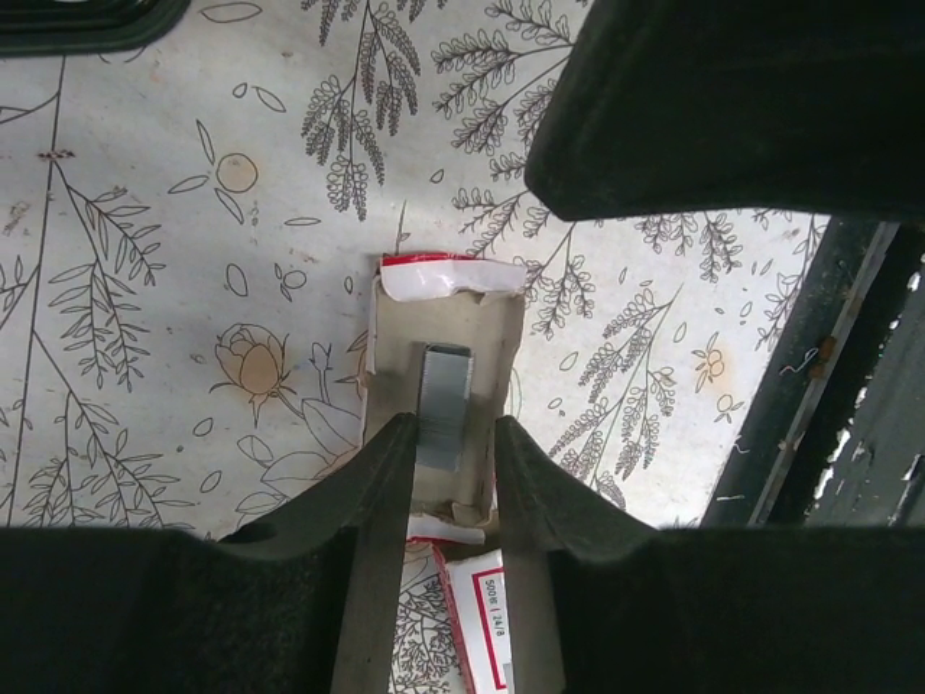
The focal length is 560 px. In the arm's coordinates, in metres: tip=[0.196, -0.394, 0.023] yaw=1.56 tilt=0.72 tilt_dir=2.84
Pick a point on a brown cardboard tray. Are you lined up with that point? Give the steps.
Brown cardboard tray: at (492, 326)
Going straight down, the gripper lands at: (444, 416)
Error right in the picture ≈ 0.014 m
Error up in the picture ≈ 0.025 m
Picture right, in the arm's axes = (cos(yaw), sin(yaw)) = (cos(1.56), sin(1.56)) = (0.011, 1.000)
Picture up, in the arm's axes = (-sin(yaw), cos(yaw)) = (-1.000, 0.011)
Move = error right × picture right + error up × picture up = 0.014 × (0.011, 1.000) + 0.025 × (-1.000, 0.011) = (-0.025, 0.014) m
Goal = tip + move = (0.196, -0.394) + (-0.025, 0.014) = (0.171, -0.380) m
Length of the move = √((-0.025)² + 0.014²) = 0.029 m
Lined up (within 0.02 m)? 0.029 ≥ 0.02, so no
